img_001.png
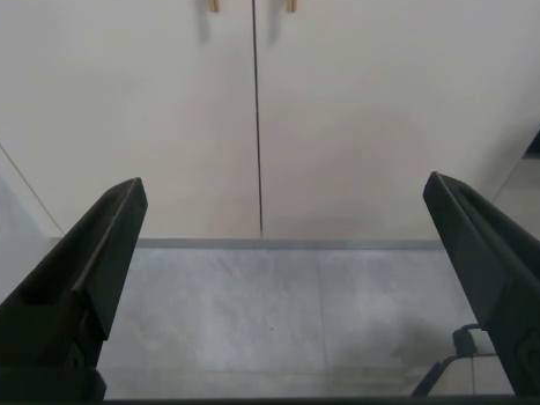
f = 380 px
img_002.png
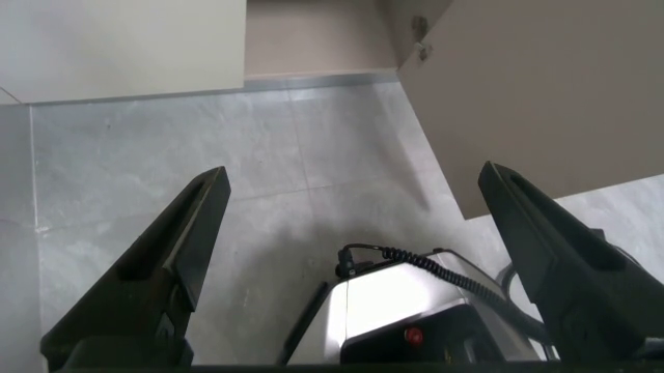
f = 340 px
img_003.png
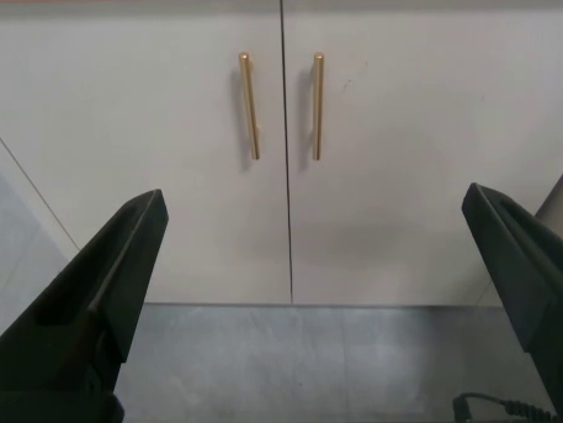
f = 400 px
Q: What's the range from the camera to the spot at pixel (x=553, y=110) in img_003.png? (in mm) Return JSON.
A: {"answer_mm": 494}
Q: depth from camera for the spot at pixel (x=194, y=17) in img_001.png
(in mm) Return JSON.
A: {"answer_mm": 417}
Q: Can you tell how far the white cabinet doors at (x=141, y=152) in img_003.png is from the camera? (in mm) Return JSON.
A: {"answer_mm": 558}
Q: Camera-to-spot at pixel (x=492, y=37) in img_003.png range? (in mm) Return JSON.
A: {"answer_mm": 426}
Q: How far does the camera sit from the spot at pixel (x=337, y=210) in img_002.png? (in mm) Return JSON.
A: {"answer_mm": 818}
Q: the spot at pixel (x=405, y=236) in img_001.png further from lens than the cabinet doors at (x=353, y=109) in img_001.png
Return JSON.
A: {"answer": true}
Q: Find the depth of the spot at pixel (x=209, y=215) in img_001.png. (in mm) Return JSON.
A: {"answer_mm": 683}
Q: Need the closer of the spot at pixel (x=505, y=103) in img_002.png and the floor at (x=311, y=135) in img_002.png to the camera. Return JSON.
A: {"answer": "spot at pixel (x=505, y=103) in img_002.png"}
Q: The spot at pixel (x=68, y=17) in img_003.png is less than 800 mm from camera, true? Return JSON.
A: {"answer": true}
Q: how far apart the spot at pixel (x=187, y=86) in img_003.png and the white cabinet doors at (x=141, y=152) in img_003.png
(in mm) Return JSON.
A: {"answer_mm": 133}
